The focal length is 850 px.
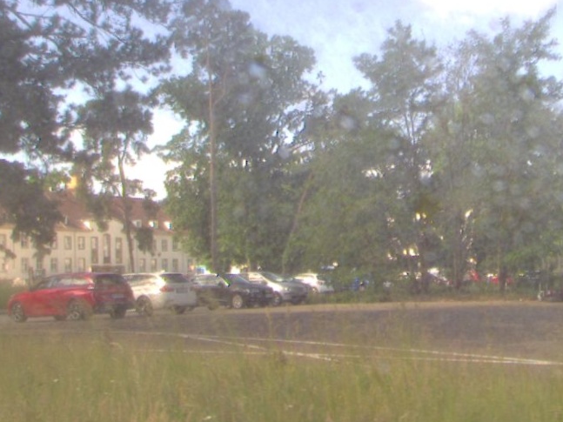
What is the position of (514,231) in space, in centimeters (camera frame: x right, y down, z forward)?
(859, 71, 3072)

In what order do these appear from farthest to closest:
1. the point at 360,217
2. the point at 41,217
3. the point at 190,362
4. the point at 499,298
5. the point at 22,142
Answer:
the point at 41,217 → the point at 360,217 → the point at 499,298 → the point at 22,142 → the point at 190,362

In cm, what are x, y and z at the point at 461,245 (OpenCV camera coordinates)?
(706, 130, 3276)

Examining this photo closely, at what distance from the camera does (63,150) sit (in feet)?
71.1

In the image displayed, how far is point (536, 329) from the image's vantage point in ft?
57.5

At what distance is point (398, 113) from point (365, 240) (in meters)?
5.28

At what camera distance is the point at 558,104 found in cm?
2932

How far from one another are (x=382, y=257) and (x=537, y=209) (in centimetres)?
670

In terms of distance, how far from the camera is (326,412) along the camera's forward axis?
18.8 feet

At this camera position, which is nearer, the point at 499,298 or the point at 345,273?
the point at 499,298

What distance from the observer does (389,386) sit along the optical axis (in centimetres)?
562

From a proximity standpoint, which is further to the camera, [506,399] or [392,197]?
[392,197]

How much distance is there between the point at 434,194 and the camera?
32131 mm

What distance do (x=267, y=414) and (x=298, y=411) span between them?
70 centimetres

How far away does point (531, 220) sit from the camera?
29.8 meters

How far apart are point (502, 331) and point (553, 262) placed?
50.1ft

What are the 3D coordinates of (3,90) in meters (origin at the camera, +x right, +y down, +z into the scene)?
(-6.06, -2.50, 19.68)

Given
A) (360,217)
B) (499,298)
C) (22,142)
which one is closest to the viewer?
(22,142)

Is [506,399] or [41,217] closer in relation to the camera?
[506,399]

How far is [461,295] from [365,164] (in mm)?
6038

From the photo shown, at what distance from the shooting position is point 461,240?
107 feet

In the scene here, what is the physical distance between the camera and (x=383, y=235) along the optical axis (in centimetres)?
3410

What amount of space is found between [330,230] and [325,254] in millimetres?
2018
